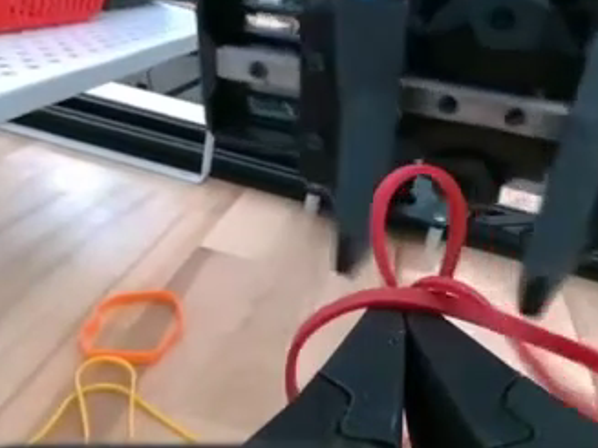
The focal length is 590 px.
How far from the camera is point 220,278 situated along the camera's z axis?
1.296 feet

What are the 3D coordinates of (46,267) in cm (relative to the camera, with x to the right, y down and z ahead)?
(-15.2, 2.7, 37.2)

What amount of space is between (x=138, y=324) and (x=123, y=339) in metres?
0.015

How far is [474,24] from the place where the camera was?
0.550ft

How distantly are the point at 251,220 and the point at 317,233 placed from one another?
5.3 cm

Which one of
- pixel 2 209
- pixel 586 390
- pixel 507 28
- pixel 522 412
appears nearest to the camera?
pixel 522 412

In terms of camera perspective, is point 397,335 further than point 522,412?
Yes

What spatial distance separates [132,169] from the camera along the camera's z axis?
0.517m

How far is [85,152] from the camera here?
1.735 feet

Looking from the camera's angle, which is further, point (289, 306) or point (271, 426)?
point (289, 306)

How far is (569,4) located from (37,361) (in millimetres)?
280

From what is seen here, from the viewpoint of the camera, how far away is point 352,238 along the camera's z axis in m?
0.118

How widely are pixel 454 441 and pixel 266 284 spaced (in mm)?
333

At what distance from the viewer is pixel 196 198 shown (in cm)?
49.0

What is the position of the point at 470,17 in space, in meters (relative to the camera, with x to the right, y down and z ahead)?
(0.050, -0.060, 0.167)

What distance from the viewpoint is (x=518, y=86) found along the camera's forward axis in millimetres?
169

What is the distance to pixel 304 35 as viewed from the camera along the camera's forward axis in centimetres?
16.4

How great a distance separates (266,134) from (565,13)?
0.341 feet

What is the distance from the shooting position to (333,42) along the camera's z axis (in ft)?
0.520

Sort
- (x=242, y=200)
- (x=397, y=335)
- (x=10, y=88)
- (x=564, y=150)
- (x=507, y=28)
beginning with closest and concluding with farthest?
(x=397, y=335) → (x=564, y=150) → (x=507, y=28) → (x=10, y=88) → (x=242, y=200)

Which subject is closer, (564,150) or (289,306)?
(564,150)

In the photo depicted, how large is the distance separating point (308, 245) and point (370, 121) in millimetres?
318

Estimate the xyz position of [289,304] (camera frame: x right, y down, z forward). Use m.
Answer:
(-0.005, 0.052, 0.383)
